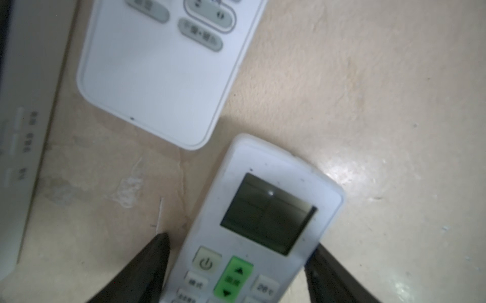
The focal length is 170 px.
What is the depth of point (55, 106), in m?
0.081
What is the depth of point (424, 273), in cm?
10.0
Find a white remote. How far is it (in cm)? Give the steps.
Location: (272, 204)
Edge pixels: (198, 214), (303, 265)
Size in the image = √((303 - 198)² + (265 - 214)²) = 117 px
Actual size ≈ 5.3 cm
Depth = focal length · actual size / size in the image = 170 · 5.3 / 117 = 7.7 cm
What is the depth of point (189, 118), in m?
0.069
